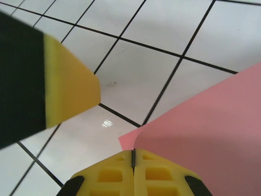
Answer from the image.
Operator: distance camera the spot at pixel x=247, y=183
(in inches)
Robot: 5.3 inches
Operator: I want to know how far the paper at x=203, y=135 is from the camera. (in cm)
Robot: 15.8 centimeters
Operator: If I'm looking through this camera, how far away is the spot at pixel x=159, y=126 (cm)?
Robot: 17.4 centimeters
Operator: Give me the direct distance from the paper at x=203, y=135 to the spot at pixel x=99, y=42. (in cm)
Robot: 19.5 centimeters
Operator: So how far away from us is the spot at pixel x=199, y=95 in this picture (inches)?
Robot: 6.9 inches
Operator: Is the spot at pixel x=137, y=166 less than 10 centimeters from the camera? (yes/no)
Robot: Yes
